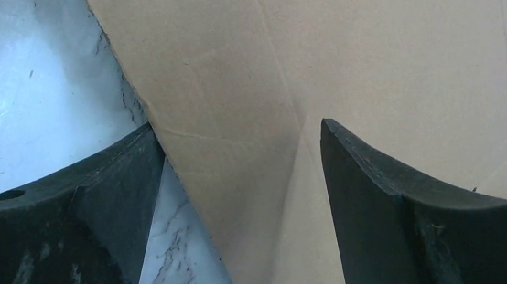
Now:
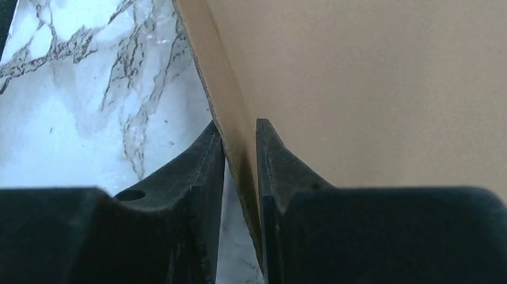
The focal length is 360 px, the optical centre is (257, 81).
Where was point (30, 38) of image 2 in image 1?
out of view
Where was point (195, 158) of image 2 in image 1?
on the gripper
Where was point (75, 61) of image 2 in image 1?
out of view
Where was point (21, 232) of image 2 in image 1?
on the gripper
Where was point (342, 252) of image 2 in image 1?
on the gripper
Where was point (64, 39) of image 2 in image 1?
out of view
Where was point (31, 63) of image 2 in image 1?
out of view
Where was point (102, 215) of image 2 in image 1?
on the gripper
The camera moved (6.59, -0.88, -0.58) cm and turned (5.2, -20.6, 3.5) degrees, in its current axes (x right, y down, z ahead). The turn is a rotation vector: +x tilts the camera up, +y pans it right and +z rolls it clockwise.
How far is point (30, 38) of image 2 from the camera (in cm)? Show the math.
In image 1: out of view, so can't triangulate
Depth ≈ 17.8 cm
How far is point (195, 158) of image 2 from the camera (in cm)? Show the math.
In image 1: it moves with the camera, so can't triangulate
Depth ≈ 10.0 cm
